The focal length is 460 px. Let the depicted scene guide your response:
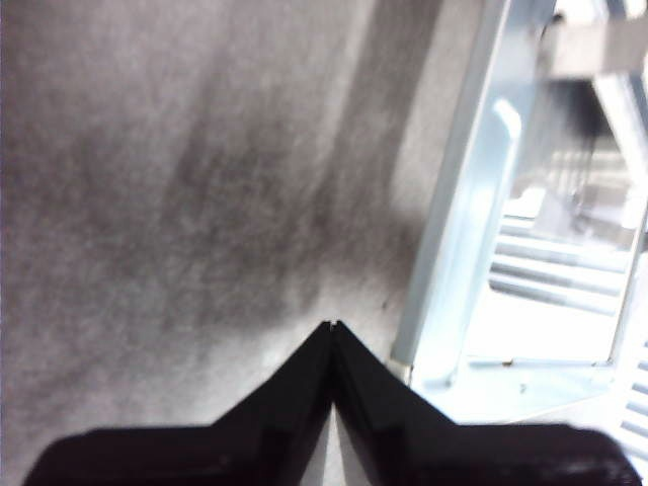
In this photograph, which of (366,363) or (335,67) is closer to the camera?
(366,363)

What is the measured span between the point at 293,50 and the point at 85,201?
2.54 inches

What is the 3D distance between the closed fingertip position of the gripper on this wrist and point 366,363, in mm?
23

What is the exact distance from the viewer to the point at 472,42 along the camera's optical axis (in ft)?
0.602

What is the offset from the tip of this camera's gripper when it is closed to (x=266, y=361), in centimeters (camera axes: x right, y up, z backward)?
(-2.0, -0.6, -1.5)

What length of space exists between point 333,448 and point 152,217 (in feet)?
0.379

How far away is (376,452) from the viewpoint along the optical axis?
0.069 metres

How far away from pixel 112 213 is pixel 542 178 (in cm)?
23.9

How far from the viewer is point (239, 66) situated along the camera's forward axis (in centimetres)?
11.1

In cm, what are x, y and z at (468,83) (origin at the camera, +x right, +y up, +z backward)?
(3.3, 3.9, -11.2)

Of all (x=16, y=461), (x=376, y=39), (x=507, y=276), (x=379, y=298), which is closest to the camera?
(x=16, y=461)

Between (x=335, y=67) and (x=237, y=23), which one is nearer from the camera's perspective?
(x=237, y=23)

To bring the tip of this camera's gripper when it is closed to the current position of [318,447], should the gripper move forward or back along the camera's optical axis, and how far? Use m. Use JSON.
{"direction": "back", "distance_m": 0.025}

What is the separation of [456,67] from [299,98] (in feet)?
0.273

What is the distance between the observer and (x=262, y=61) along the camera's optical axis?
0.115m

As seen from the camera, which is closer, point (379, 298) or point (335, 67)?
point (335, 67)

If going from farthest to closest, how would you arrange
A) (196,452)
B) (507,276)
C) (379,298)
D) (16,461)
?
1. (507,276)
2. (379,298)
3. (16,461)
4. (196,452)

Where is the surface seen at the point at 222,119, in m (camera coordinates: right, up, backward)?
(-0.026, 0.030, -0.110)

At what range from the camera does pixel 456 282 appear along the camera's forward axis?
0.377 ft

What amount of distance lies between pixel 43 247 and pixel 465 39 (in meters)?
0.162

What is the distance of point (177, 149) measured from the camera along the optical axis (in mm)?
103

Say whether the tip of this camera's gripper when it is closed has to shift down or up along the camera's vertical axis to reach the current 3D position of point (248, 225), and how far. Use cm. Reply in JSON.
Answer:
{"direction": "up", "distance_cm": 3.5}

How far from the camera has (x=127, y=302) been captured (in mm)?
102

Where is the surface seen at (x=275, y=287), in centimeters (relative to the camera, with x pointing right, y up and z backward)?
(-1.6, -1.3, -13.4)

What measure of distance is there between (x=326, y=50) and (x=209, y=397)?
3.98 inches

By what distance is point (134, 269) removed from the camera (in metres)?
0.102

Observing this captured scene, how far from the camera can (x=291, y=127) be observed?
0.126m
